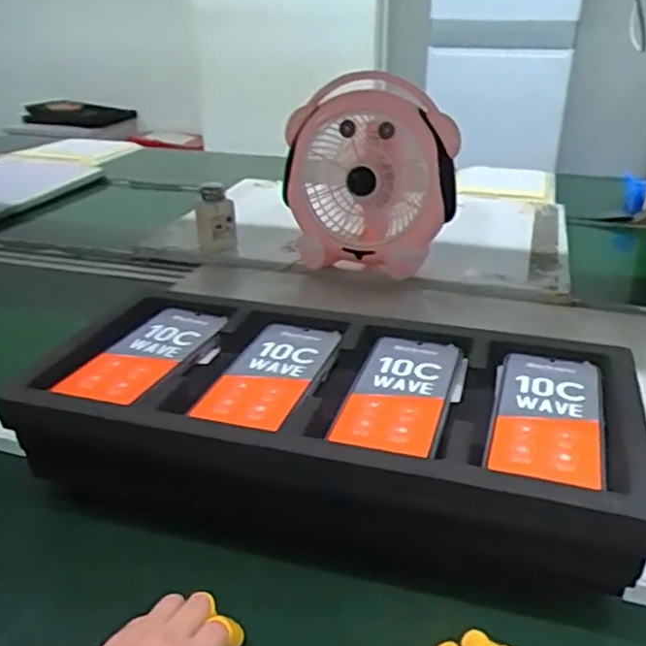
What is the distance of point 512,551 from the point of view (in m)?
0.434

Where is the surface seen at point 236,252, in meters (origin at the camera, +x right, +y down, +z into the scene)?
(-0.141, -0.114, 1.060)

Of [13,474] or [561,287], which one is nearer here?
[13,474]

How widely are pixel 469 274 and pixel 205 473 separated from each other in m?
0.613

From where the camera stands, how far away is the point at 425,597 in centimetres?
46.9

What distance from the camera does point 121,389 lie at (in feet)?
1.742

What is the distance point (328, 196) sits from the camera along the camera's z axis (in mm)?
958

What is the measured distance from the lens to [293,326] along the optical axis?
62.8 cm

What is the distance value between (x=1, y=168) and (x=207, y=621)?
1408 mm

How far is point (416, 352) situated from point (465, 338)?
0.047m

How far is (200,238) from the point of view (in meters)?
1.063

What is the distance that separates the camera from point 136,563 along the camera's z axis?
515 millimetres

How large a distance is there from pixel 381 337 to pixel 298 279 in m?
0.403

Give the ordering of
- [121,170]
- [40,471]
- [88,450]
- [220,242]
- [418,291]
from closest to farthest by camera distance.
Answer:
[88,450], [40,471], [418,291], [220,242], [121,170]

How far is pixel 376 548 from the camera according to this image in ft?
1.564

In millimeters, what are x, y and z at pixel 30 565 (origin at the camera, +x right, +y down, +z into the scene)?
(-227, 189, 509)

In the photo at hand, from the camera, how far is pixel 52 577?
500 millimetres

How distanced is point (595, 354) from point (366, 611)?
0.292 metres

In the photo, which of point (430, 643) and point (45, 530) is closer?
point (430, 643)

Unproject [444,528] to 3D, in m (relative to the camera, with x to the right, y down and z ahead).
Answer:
(0.083, 0.139, 0.439)

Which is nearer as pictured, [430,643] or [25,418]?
[430,643]

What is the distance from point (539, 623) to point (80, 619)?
0.324 metres

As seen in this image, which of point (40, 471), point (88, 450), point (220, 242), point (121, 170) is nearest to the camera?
point (88, 450)
